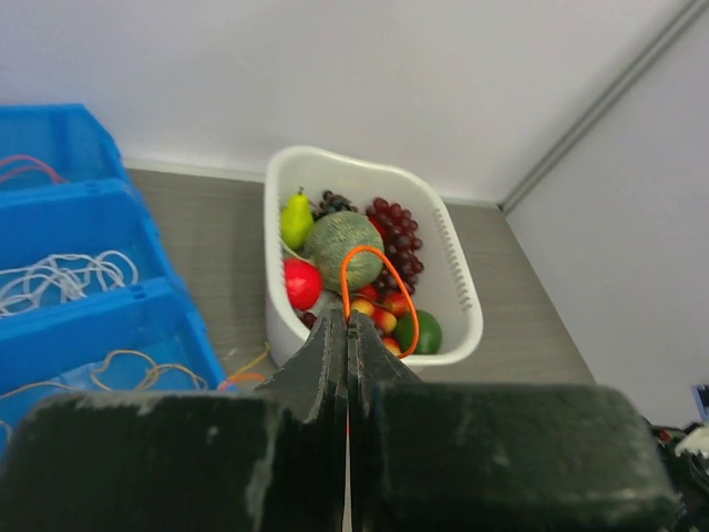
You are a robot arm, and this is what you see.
- what's the real distance the point at <65, 237> to the point at <151, 309>
(Unit: cm) Round it. Answer in a sentence.
- I'd say 16 cm.
- Check whether the distance from the camera to the point at <269, 211> exceeds 20 cm. (Y/N)
- Y
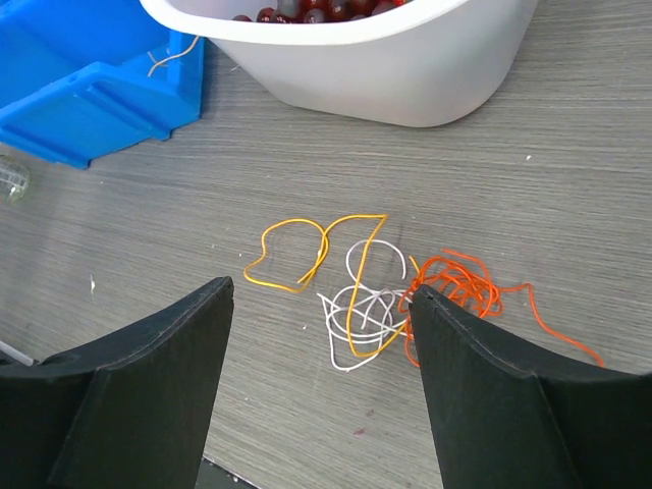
- what's the real distance the point at <630, 222> to the point at <399, 465>
(Unit: cm) Round it. Answer in a sentence.
- I'd say 22 cm.
- Check whether the distance from the camera to the point at <331, 119> exceeds 20 cm. (Y/N)
- Y
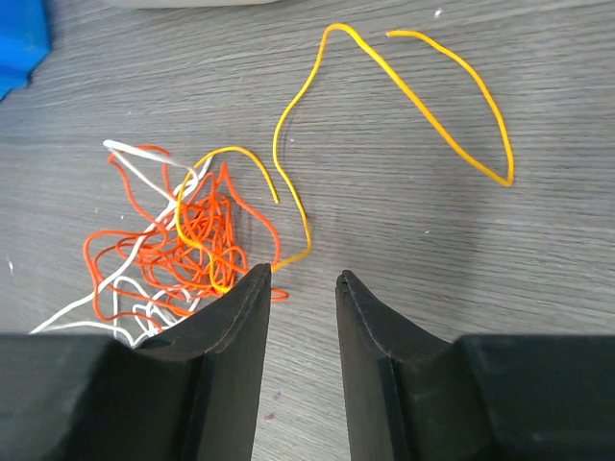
- what's the real distance the point at <170, 96> to the point at <347, 88>
(Unit: cm) Round it. Answer in a sentence.
- I'd say 13 cm.
- Check whether the distance from the camera to the point at <347, 88> exceeds 10 cm. (Y/N)
- Y
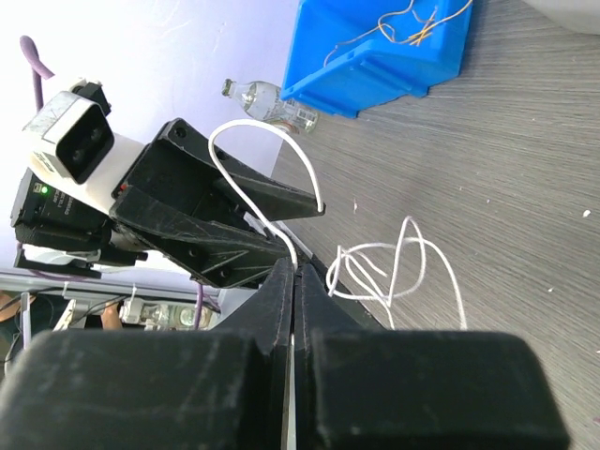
- what's the real distance the point at <227, 27> to the point at <68, 289>
(Unit: cm) Round it. Answer in a sentence.
- I'd say 62 cm.
- Check whether the distance from the camera to the point at <68, 289> exceeds 55 cm. (Y/N)
- Y
